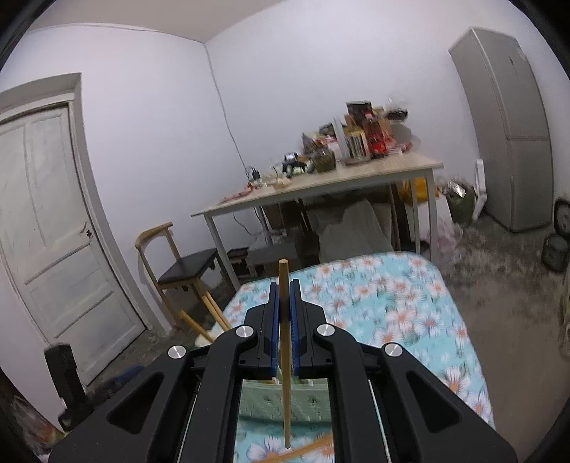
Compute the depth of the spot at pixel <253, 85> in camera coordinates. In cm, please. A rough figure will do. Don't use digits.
Two hundred centimetres
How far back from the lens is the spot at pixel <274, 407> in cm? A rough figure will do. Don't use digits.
Twenty-three centimetres
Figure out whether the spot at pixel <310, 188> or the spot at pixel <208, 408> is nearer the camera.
The spot at pixel <208, 408>
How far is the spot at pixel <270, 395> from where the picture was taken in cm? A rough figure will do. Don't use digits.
Twenty-one centimetres
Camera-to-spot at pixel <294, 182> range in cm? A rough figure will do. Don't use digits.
One hundred seven centimetres
